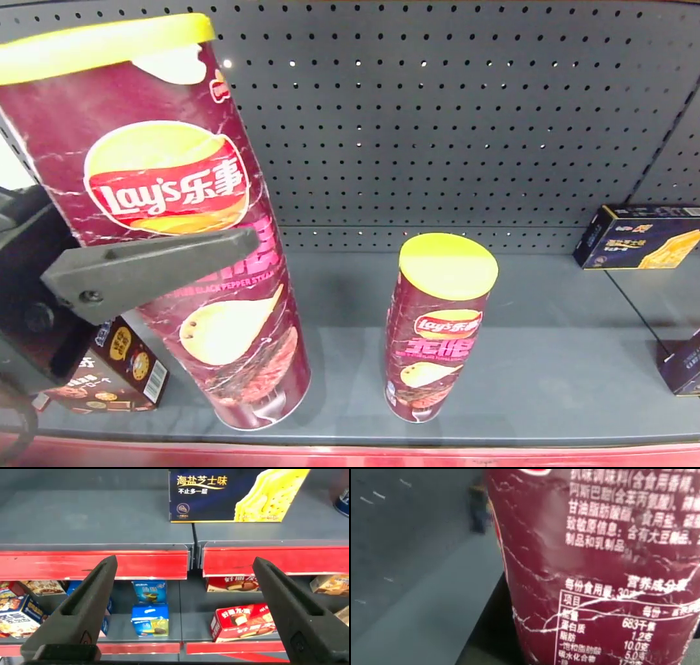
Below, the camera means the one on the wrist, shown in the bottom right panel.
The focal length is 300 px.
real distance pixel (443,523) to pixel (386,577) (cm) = 14.2
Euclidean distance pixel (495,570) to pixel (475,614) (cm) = 11.9
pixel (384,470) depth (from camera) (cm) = 38.9
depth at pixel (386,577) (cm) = 43.7
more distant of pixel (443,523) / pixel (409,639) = pixel (443,523)
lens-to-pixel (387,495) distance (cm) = 40.4
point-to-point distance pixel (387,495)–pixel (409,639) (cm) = 18.9
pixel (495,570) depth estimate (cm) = 56.1
